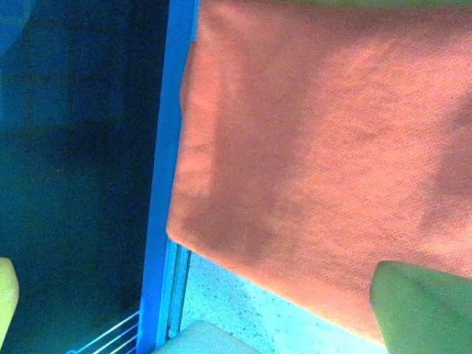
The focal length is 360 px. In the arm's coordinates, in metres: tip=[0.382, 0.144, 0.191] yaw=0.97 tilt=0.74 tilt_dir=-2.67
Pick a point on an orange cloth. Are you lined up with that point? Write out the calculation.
Orange cloth: at (328, 163)
Where the gripper would land, going straight down: (344, 184)
Offset right in the picture ≈ -0.009 m
Offset up in the picture ≈ 0.010 m
Picture right, in the arm's axes = (cos(yaw), sin(yaw)) = (cos(0.97), sin(0.97)) = (0.565, 0.825)
Picture up, in the arm's axes = (-sin(yaw), cos(yaw)) = (-0.825, 0.565)
Move = offset right × picture right + offset up × picture up = -0.009 × (0.565, 0.825) + 0.010 × (-0.825, 0.565) = (-0.013, -0.002) m
Goal = tip + move = (0.382, 0.144) + (-0.013, -0.002) = (0.369, 0.142) m
Distance to move = √((-0.013)² + (-0.002)²) = 0.013 m
Lined up (within 0.02 m)? 0.013 < 0.02, so yes
